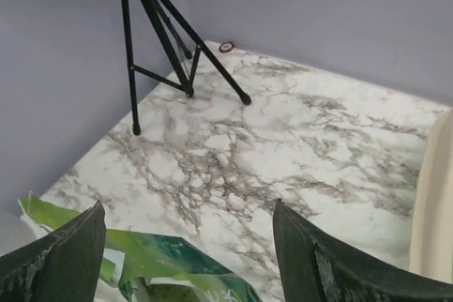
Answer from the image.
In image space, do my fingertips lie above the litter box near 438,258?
yes
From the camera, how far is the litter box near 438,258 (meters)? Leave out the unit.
0.382
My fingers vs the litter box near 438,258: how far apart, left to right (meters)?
right by 0.252
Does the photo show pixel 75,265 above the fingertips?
no
